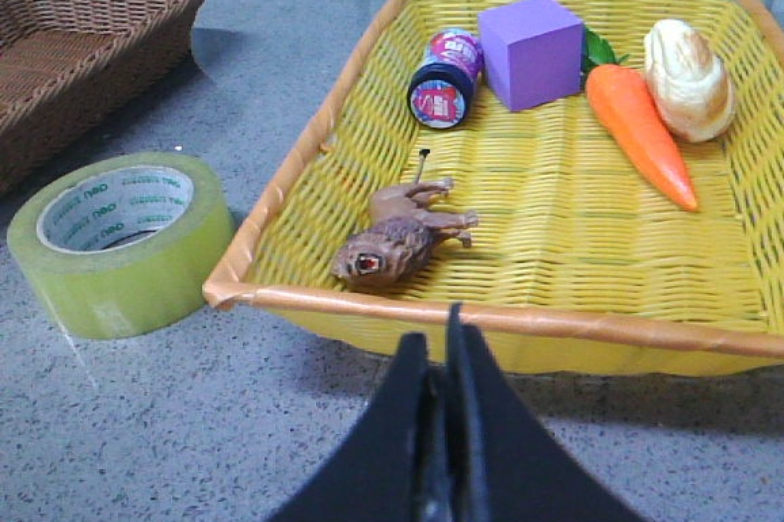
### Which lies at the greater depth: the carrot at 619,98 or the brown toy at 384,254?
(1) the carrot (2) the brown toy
1

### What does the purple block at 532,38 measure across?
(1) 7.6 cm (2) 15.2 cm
1

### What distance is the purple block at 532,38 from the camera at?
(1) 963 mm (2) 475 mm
2

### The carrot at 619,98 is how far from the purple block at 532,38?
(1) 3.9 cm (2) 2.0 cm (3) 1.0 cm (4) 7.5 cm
4

